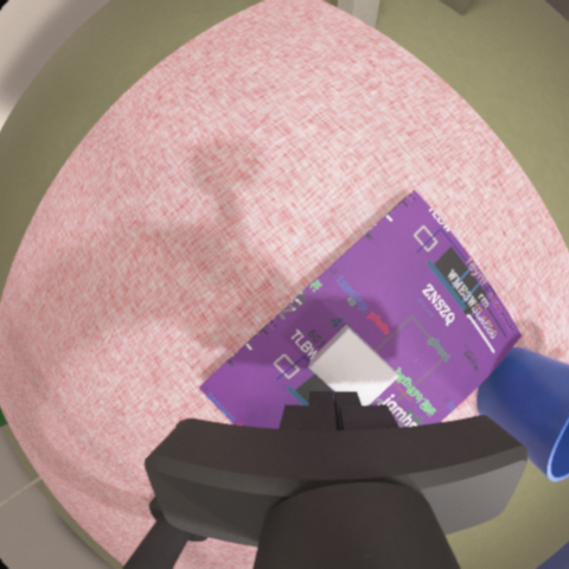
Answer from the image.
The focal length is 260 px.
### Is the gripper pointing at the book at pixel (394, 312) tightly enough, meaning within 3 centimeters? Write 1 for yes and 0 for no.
0

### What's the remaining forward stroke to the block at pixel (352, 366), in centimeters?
Roughly 2.9 centimeters.

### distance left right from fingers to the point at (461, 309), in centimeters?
Something like 10.6 centimeters to the right.

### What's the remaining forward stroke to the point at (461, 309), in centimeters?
Something like 4.6 centimeters.

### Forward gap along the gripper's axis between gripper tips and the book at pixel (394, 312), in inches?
1.9 inches more.

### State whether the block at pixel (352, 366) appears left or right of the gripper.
Confirmed: right.

